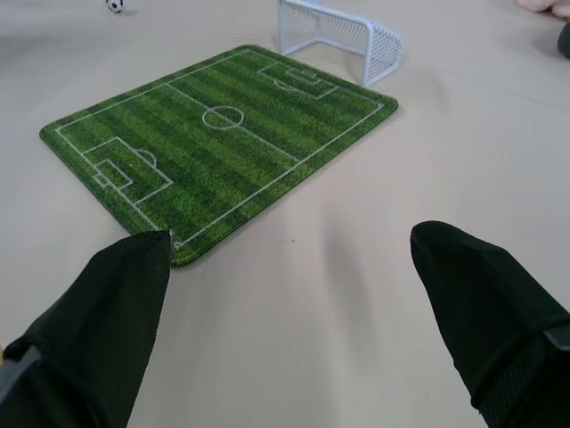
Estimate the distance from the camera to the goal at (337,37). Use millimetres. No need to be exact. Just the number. 387
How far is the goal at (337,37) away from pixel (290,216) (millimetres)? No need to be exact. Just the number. 266
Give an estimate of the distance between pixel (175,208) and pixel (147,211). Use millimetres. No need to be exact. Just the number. 18
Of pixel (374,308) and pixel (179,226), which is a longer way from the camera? pixel (179,226)
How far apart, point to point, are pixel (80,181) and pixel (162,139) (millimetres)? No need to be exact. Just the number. 67
